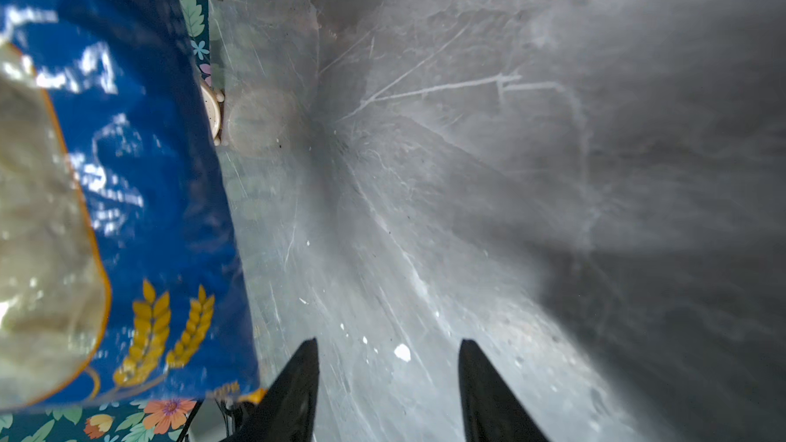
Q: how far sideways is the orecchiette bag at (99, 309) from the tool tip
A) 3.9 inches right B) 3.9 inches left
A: B
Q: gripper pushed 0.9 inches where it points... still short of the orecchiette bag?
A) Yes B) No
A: B
